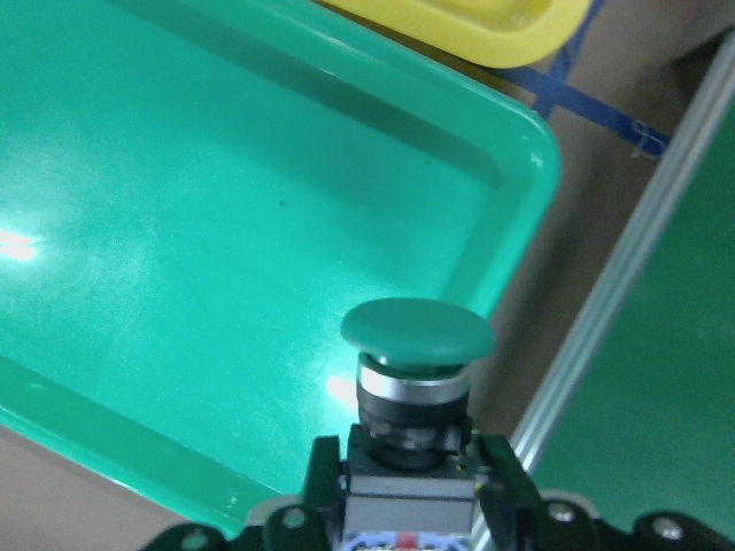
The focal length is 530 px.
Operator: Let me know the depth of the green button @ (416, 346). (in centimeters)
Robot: 12.8
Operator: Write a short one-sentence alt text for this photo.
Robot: A gripper holds a green-capped cylindrical part near an empty green tray.
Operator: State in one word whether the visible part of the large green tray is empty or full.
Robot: Empty
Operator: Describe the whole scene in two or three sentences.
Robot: A gripper at the bottom of the view holds a dark cylindrical piece with a silver ring and a round green cap. Behind it is a large, shallow green tray, with part of a yellow container at the top and blue tape on the brownish surface nearby. On the right, a metallic strip borders a darker green area.
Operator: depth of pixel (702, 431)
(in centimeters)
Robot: 20.1
